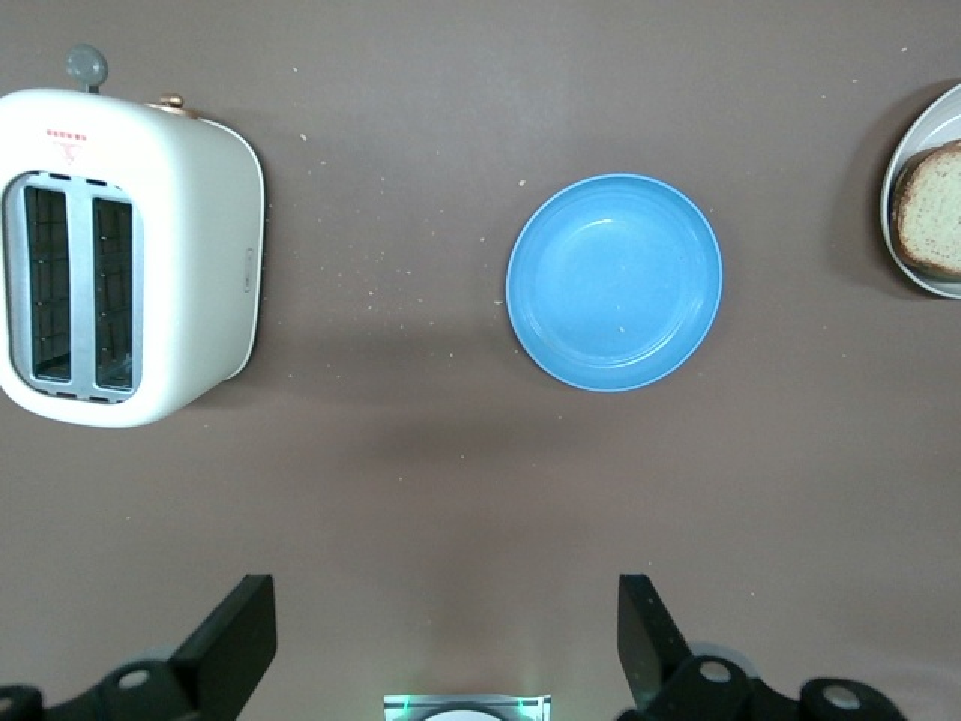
Edge to edge, how wide is the blue plate in inches? Format: JSON
=> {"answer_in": 7.9}
In this picture, how far from the camera is the bread in inches? Format: JSON
=> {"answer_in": 19.6}
